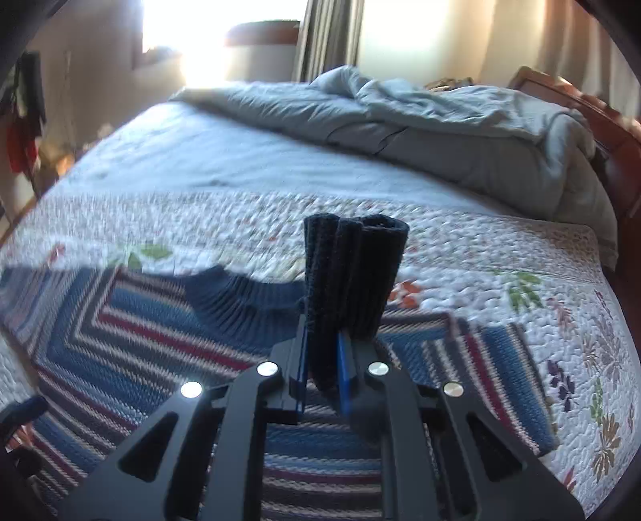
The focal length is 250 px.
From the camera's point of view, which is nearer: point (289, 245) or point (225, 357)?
point (225, 357)
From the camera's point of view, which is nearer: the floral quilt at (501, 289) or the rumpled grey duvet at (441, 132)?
floral quilt
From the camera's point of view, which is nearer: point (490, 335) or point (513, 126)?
point (490, 335)
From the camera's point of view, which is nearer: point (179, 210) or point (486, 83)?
point (179, 210)
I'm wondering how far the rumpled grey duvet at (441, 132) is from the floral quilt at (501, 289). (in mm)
395
